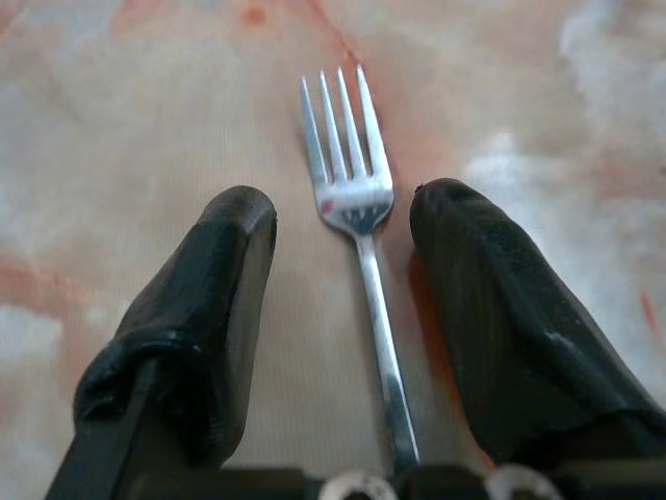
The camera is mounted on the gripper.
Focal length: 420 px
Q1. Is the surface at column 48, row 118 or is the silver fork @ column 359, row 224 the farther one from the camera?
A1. the surface at column 48, row 118

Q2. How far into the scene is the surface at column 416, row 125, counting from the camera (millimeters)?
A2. 130 millimeters

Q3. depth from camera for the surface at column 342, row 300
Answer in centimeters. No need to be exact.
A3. 10 centimeters

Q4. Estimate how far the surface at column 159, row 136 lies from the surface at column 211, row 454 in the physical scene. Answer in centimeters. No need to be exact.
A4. 11 centimeters

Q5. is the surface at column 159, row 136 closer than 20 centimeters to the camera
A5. yes

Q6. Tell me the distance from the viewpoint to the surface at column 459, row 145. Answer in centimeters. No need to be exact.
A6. 12 centimeters

